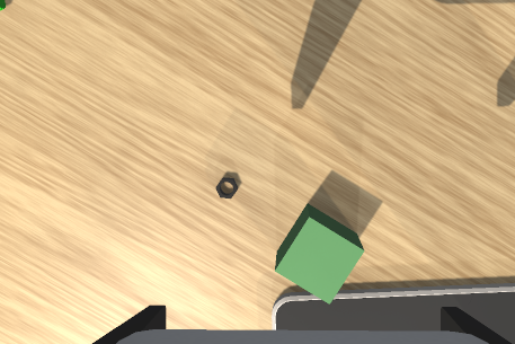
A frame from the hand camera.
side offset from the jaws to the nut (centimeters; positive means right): -3.9
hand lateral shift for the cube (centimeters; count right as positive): 0.7
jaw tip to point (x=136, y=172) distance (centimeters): 14.1
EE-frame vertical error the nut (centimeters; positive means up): 2.9
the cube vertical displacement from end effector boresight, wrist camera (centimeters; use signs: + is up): 0.4
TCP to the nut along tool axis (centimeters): 10.3
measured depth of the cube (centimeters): 24.2
